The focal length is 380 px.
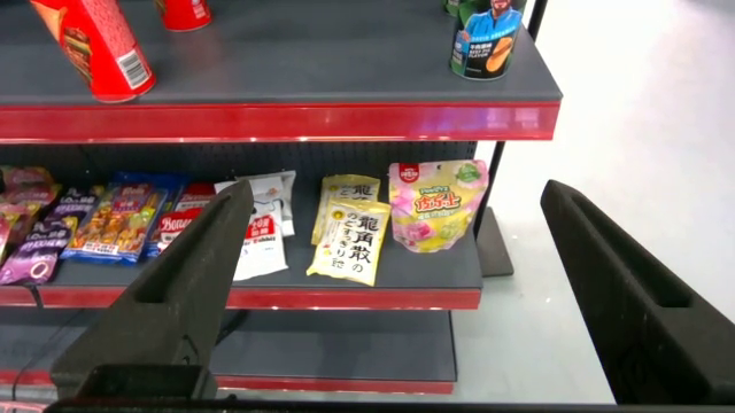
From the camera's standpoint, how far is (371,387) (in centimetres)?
104.2

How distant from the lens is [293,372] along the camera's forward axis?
3.429 ft

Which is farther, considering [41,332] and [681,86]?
[681,86]

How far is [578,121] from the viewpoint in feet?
5.920

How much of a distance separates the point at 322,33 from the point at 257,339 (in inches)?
35.19

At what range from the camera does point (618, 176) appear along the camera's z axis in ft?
5.382

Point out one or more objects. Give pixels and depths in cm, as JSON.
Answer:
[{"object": "green can", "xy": [488, 37], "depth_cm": 37.8}]

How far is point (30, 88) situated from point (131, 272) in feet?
1.400

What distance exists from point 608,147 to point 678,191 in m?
0.323

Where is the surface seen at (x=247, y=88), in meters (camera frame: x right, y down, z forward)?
(-0.131, -0.129, 0.413)

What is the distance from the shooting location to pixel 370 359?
1.056 meters

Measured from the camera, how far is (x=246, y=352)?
3.532ft

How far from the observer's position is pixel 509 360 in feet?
4.089

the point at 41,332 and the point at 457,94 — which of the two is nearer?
the point at 457,94

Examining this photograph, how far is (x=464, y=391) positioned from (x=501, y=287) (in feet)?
1.307

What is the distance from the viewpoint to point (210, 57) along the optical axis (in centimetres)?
46.6

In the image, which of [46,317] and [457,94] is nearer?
[457,94]

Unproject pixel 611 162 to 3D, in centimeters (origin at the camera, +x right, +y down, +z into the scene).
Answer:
(109.2, -19.7, 168.2)
